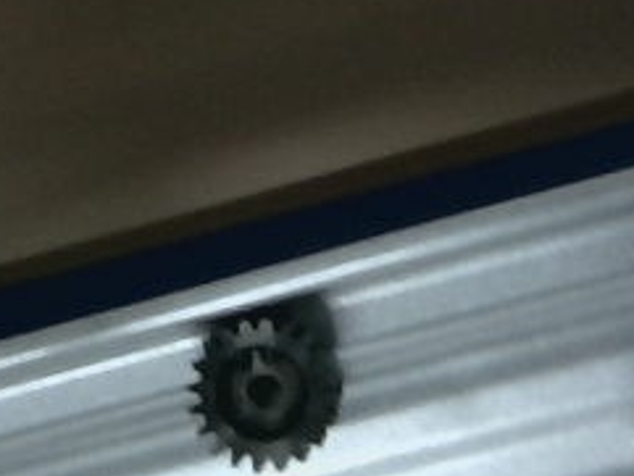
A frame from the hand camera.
What's the actual width across the small black gear at (272,382)?
A. 2.1cm
B. 3.4cm
C. 5.7cm
-> A. 2.1cm
what depth is the small black gear at (272,382) at
A. 25.9cm
B. 38.3cm
C. 17.5cm
-> C. 17.5cm
